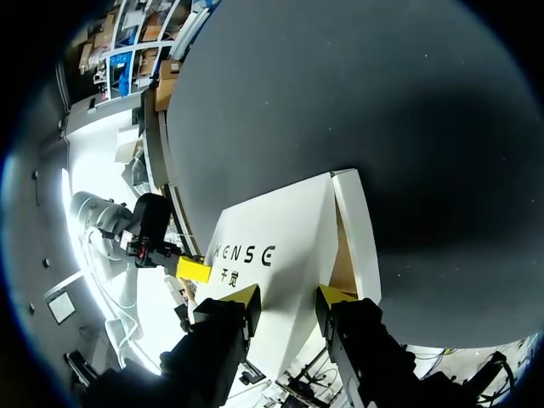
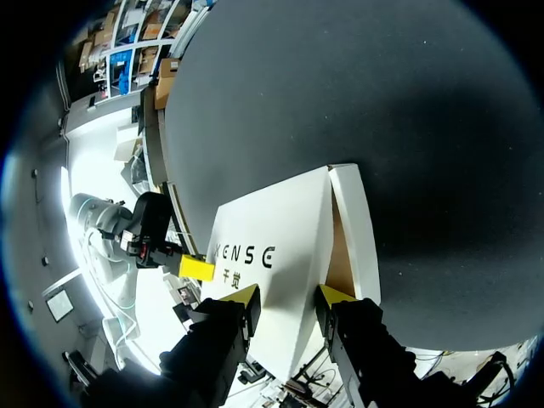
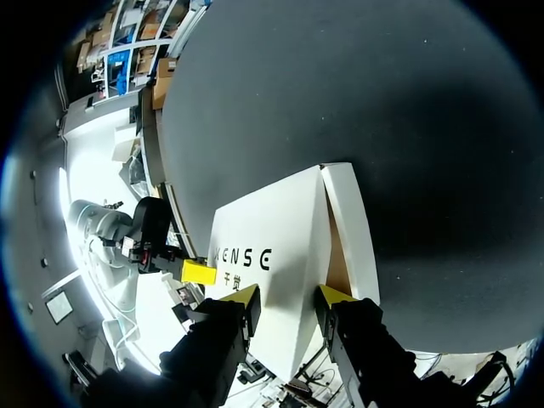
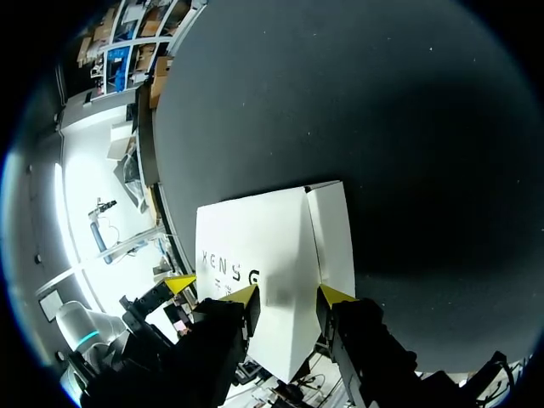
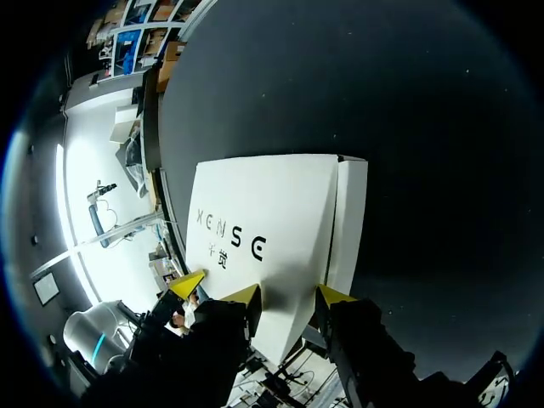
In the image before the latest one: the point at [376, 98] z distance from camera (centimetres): 8.4
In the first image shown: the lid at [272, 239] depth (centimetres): 15.5
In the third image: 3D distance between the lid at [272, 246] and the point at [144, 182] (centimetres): 303.2
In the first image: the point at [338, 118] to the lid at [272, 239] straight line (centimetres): 12.3
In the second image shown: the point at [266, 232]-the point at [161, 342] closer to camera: point at [266, 232]
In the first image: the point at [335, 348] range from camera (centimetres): 6.3
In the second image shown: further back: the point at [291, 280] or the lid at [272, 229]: lid at [272, 229]
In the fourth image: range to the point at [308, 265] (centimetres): 11.0
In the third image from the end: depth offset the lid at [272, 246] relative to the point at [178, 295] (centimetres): -247.0
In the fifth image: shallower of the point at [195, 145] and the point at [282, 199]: point at [282, 199]
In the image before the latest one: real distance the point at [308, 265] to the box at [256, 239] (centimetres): 4.7
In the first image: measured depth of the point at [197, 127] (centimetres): 34.6
